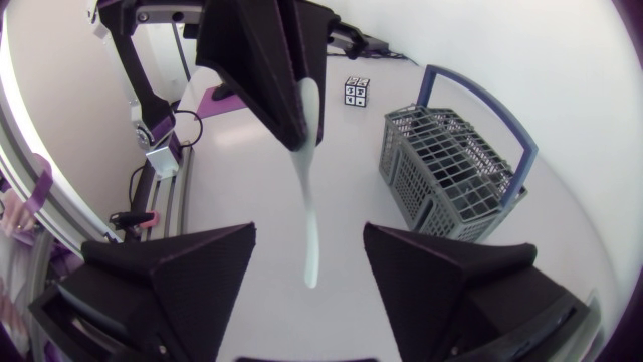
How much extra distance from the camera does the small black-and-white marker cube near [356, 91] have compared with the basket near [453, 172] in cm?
The distance from the camera to the small black-and-white marker cube near [356, 91] minus the distance to the basket near [453, 172] comes out to 31.7 cm.
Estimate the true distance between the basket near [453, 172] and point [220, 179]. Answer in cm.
A straight line from the basket near [453, 172] to point [220, 179] would be 41.1 cm long.
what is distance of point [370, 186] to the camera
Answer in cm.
Relative to the camera, point [370, 186] sits at a depth of 39.9 cm.
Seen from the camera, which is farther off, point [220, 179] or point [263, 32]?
In this photo, of point [220, 179] and point [263, 32], the more distant one is point [220, 179].
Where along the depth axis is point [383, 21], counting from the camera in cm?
From where the picture was taken, point [383, 21] is about 96.3 cm away.
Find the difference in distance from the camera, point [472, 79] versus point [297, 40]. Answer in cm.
Taking point [297, 40] as the reference, point [472, 79] is farther away by 51.3 cm.
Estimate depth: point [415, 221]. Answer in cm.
From where the picture was taken, point [415, 221] is about 31.6 cm away.
